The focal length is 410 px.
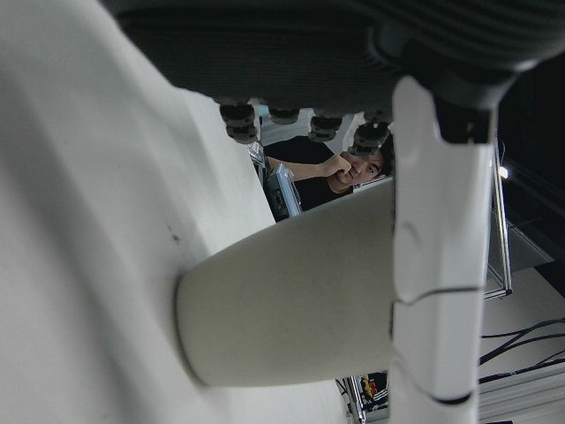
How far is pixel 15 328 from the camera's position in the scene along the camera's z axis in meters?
0.090

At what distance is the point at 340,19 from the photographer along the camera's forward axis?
0.242 feet

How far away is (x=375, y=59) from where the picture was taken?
79 mm

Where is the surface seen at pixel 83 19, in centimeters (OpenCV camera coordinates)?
(-8.3, -7.8, 16.8)

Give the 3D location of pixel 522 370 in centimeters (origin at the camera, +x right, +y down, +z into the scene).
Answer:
(40.3, 27.1, 68.8)

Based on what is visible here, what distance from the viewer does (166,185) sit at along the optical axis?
0.663ft

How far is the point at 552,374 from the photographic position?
657mm

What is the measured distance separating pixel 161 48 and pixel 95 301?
0.077 m

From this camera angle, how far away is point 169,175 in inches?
8.25

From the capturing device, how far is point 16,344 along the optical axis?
8.9cm

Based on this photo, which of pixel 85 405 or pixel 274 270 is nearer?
pixel 85 405

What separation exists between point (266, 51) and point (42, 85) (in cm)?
8.5

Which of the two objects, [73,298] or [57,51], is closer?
[73,298]

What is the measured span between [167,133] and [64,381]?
0.154 m

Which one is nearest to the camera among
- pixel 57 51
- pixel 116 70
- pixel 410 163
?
pixel 410 163

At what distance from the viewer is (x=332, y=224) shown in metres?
0.149

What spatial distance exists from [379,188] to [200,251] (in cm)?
11.1

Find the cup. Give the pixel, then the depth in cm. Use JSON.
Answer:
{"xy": [301, 299], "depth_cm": 14.3}
